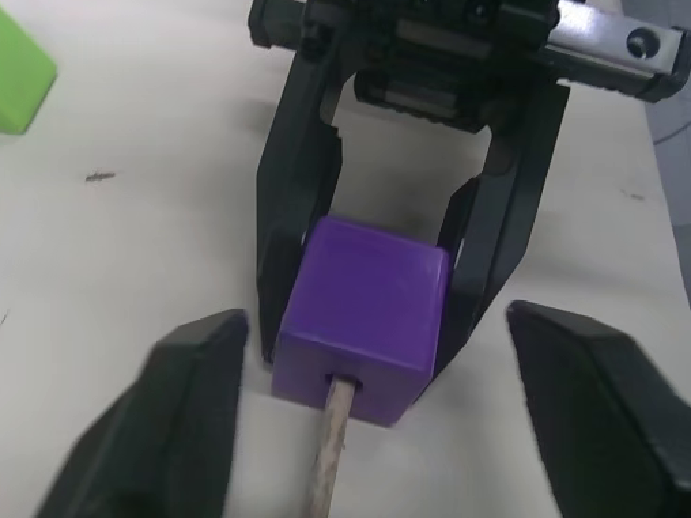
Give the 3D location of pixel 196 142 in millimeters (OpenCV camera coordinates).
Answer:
(-42, -33, 150)

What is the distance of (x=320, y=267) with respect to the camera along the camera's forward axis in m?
0.101

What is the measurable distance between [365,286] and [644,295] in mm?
80

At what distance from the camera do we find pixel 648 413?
0.060 m

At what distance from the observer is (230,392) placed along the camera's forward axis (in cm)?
7.8

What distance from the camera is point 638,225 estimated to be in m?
0.149

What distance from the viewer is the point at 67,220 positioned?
0.131 meters

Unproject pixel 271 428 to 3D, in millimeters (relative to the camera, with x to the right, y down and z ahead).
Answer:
(-15, 35, 108)

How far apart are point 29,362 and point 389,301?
0.254 feet

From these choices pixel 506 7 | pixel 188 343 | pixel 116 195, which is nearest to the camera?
pixel 188 343

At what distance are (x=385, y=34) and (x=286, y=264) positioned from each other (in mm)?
54

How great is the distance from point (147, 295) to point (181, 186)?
33mm

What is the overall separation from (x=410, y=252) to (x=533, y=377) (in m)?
0.033

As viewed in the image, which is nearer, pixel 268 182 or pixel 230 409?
pixel 230 409

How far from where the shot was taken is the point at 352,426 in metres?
0.110

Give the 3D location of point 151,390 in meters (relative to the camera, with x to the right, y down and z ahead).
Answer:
(-0.023, 0.016, 0.062)

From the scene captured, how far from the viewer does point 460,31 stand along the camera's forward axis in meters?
0.107

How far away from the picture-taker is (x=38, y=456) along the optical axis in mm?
100

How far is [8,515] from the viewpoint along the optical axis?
0.094 meters

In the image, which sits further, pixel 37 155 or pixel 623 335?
pixel 37 155

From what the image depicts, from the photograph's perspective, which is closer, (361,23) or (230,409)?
(230,409)

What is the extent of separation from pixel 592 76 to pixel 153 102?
118mm

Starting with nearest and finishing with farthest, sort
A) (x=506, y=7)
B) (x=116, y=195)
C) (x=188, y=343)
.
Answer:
(x=188, y=343) < (x=506, y=7) < (x=116, y=195)
